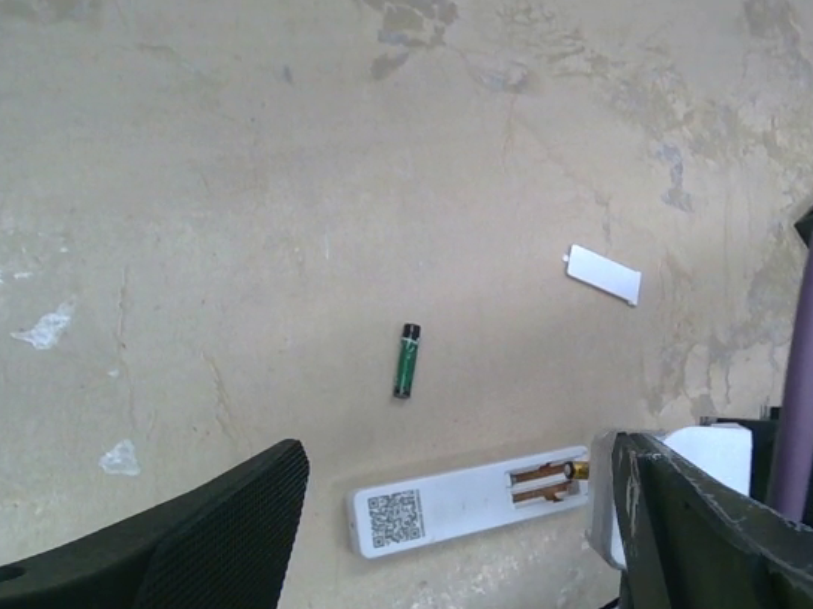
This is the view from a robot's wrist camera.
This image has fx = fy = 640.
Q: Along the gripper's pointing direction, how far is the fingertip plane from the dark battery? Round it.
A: 6 inches
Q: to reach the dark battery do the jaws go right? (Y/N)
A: N
